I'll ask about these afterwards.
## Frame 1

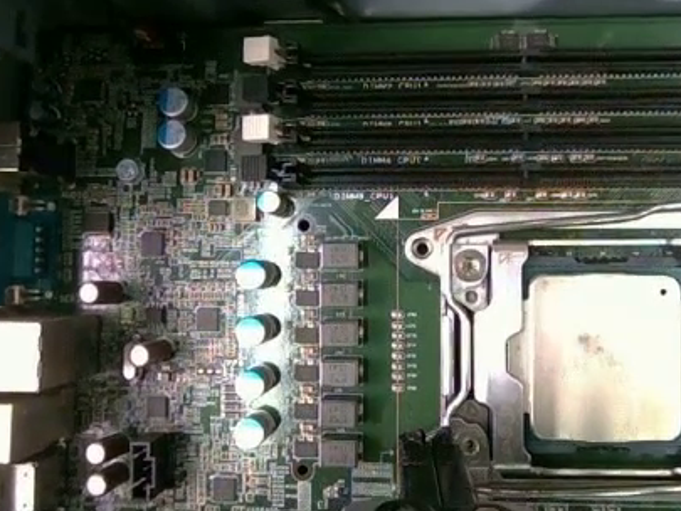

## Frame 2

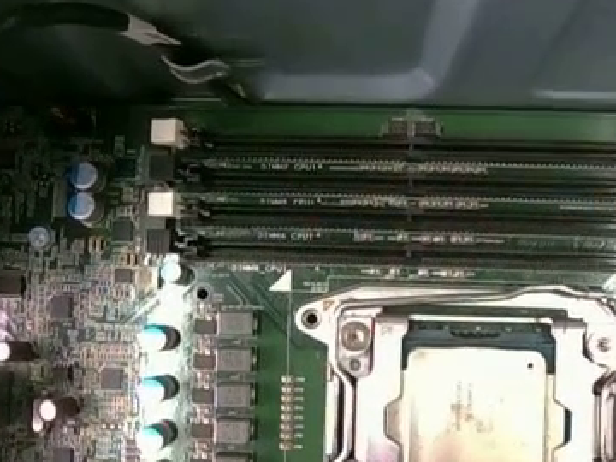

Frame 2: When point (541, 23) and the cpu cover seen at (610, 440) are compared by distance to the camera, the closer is point (541, 23).
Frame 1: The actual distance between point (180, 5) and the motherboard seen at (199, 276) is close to 7.3cm.
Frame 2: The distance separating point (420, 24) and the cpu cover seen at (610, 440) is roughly 12.1cm.
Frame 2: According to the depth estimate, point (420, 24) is 16.4cm from the camera.
